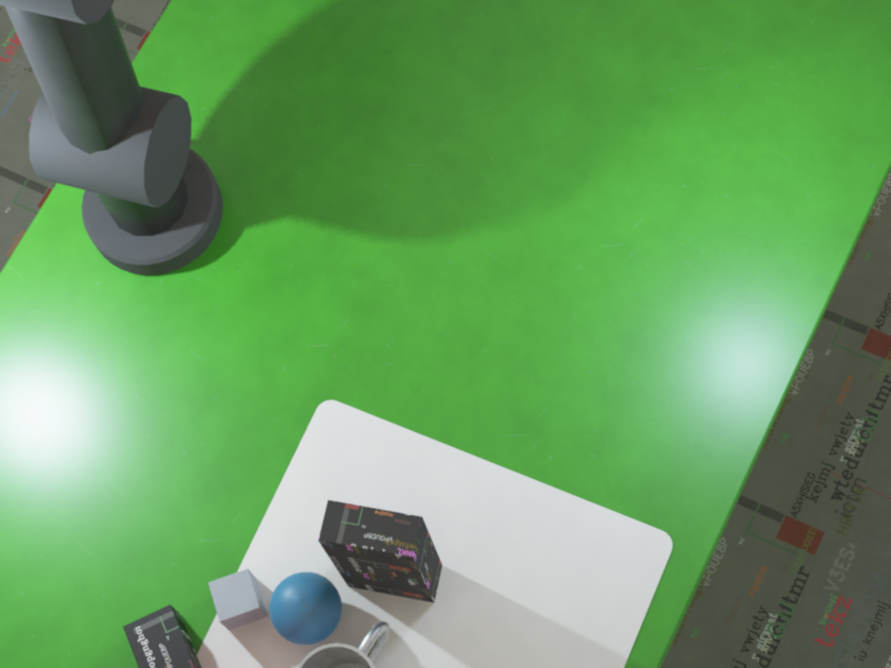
From where the picture was taken, the ball near column 305, row 608 is about 1.57m away.
From the lens, pixel column 54, row 155 is about 1.61m away.
Relative to the camera, the block near column 237, row 599 sits at a depth of 1.60m.
The mug near column 349, row 653 sits 1.56m from the camera.
The z-distance from the camera to the box near column 381, row 551 is 1.47m.
